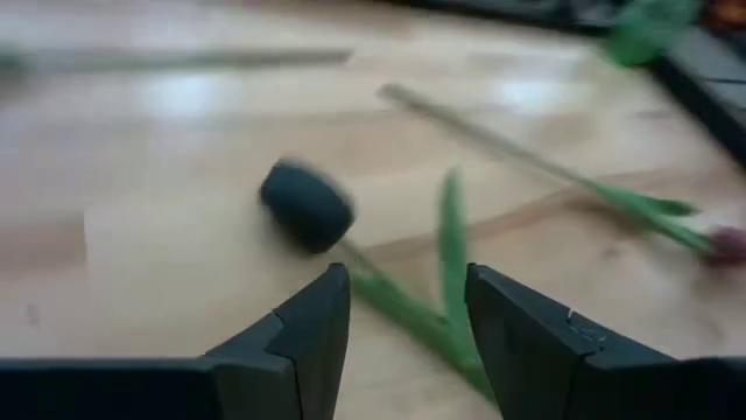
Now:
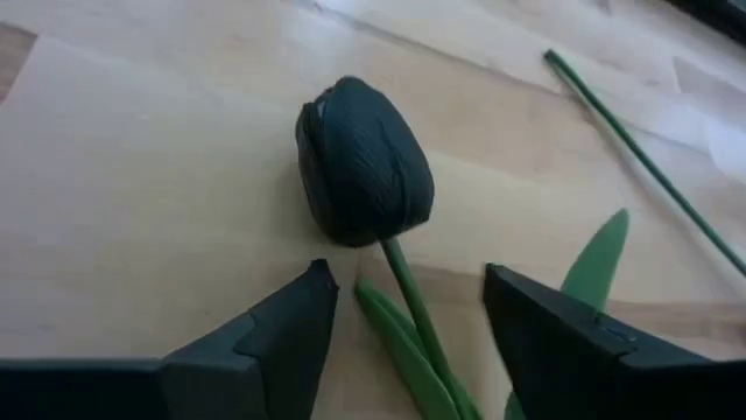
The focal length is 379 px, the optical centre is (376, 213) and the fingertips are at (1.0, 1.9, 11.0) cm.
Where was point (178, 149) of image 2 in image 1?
[193, 239]
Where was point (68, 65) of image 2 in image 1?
[109, 218]
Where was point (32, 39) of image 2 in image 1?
[82, 214]
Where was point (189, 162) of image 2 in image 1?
[202, 244]
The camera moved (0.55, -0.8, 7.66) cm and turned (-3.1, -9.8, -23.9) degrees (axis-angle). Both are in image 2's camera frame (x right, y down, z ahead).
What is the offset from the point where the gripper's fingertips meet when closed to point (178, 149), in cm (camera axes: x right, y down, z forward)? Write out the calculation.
In image 1: (193, 239)
Lens distortion: small
Without the rotation = (193, 239) rotated by (3.1, 9.8, 23.9) degrees = (274, 159)
Parallax in x = 274 − 178 = 96 px
Pixels from centre = 274 − 376 = -102 px
Depth = (focal length × move right − pixels from centre × move ahead) ÷ parallax = (379 × 0.55 − (-102) × 7.66) ÷ 96 = (208.45 − (-781.32)) ÷ 96 = 989.77 ÷ 96 = 10.3 cm
Right of the camera = (x − centre x) × depth ÷ focal length = (178 − 376) × 10.3 ÷ 379 = -5.4 cm
Down from the camera = (y − centre y) × depth ÷ focal length = (149 − 213) × 10.3 ÷ 379 = -1.7 cm
Offset = (right, down, depth) − fingertips = (-5.4, -1.7, 10.3) − (1.0, 1.9, 11.0) = (-6.4, -3.6, -0.7) cm
Between the fingers? no
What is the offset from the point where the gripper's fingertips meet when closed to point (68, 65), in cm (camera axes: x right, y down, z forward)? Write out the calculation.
In image 1: (109, 218)
Lens distortion: small
Without the rotation = (109, 218) rotated by (3.1, 9.8, 23.9) degrees = (216, 112)
Parallax in x = 216 − 68 = 148 px
Pixels from centre = 216 − 376 = -160 px
Depth = (focal length × move right − pixels from centre × move ahead) ÷ parallax = (379 × 0.55 − (-160) × 7.66) ÷ 148 = (208.45 − (-1225.6)) ÷ 148 = 1434.05 ÷ 148 = 9.7 cm
Right of the camera = (x − centre x) × depth ÷ focal length = (68 − 376) × 9.7 ÷ 379 = -7.9 cm
Down from the camera = (y − centre y) × depth ÷ focal length = (65 − 213) × 9.7 ÷ 379 = -3.8 cm
Offset = (right, down, depth) − fingertips = (-7.9, -3.8, 9.7) − (1.0, 1.9, 11.0) = (-8.9, -5.7, -1.3) cm
Between the fingers? no
